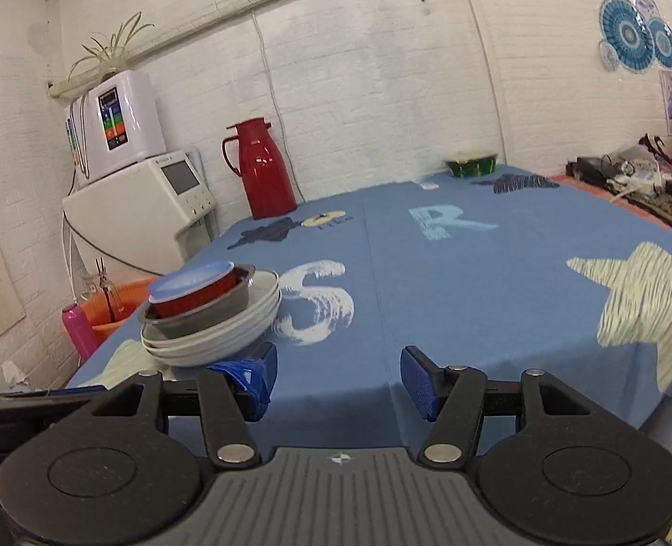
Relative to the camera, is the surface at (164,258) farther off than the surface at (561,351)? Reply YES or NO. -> YES.
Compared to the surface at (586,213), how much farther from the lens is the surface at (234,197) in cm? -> 63.0 cm.
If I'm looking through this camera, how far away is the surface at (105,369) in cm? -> 38.4 cm.
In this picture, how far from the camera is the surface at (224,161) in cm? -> 105.1 cm.
